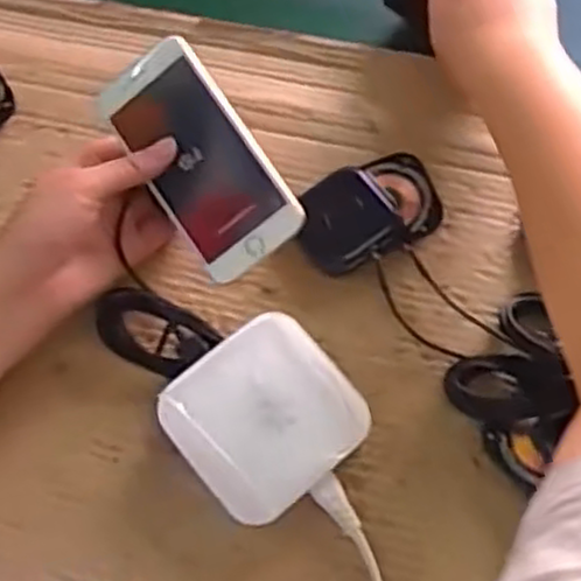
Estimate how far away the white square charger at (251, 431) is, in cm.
46.1
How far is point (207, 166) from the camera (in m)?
0.484
